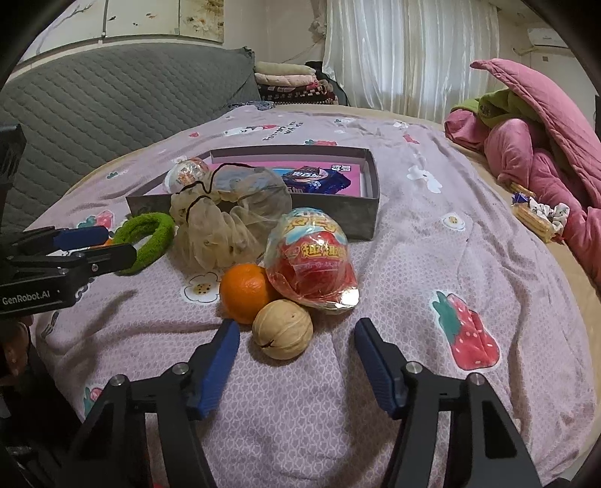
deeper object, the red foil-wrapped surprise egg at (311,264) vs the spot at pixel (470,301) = spot at pixel (470,301)
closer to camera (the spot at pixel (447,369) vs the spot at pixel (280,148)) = spot at pixel (447,369)
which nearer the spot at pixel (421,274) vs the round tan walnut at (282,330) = round tan walnut at (282,330)
